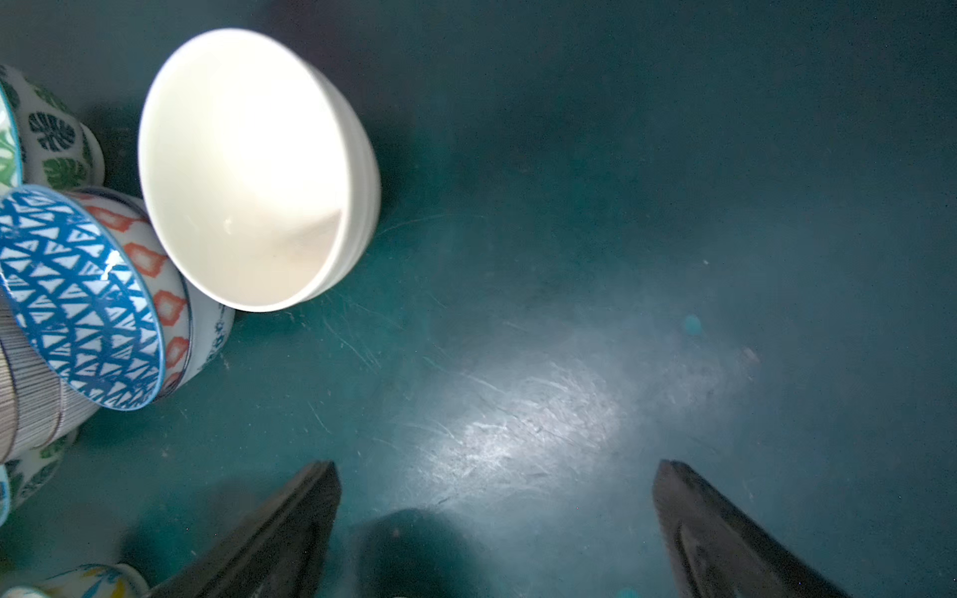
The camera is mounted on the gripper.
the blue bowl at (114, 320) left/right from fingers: Left by 188 mm.
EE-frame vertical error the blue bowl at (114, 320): Up by 1 mm.
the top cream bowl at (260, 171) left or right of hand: Left.
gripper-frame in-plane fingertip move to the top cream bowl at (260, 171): Left by 124 mm, up by 62 mm.
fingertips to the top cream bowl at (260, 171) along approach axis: 128 mm.
